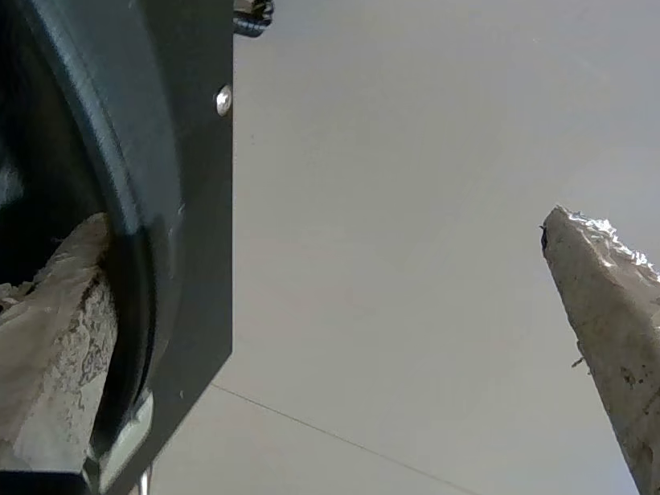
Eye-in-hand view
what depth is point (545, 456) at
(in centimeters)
42.0 centimeters
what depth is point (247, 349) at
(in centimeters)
47.7 centimeters
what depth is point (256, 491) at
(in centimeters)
49.6 centimeters
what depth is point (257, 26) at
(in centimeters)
40.6 centimeters
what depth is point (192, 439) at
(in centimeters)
50.7 centimeters
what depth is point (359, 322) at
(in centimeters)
44.1 centimeters
